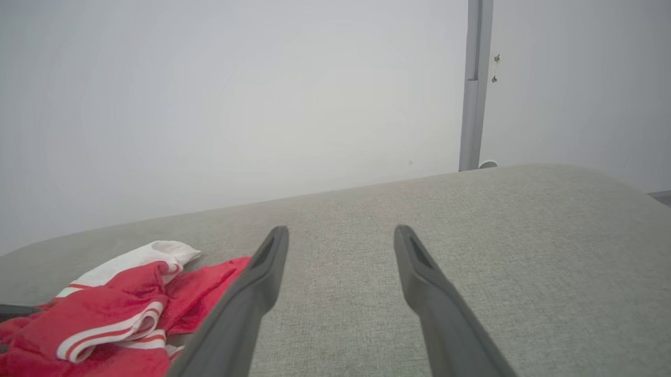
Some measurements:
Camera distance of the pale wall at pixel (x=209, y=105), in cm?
~48.4 centimeters

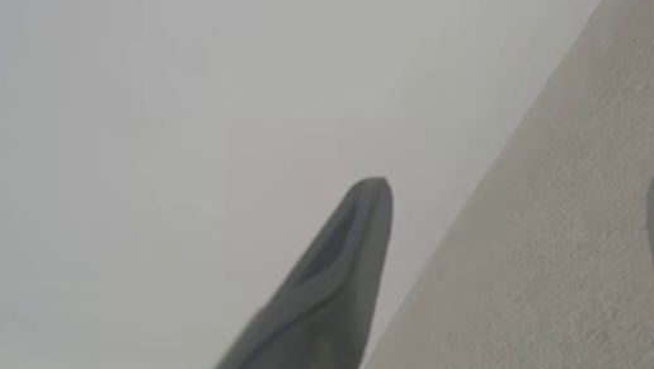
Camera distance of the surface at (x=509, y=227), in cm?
~39.4 centimeters

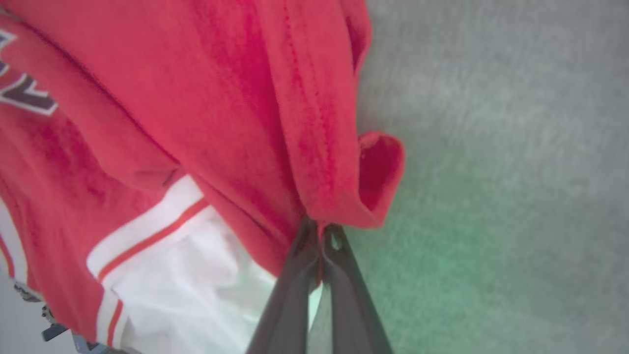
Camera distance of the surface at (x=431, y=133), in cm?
~8.4 centimeters

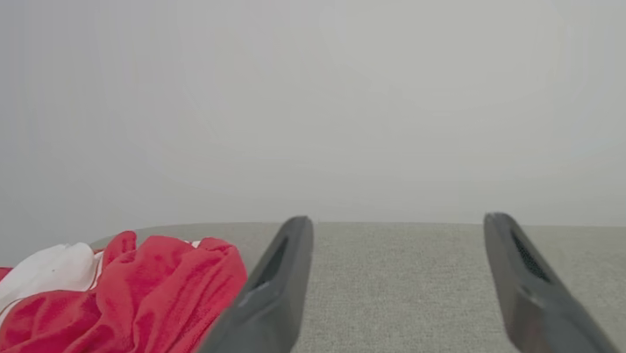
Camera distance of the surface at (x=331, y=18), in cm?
~52.2 centimeters

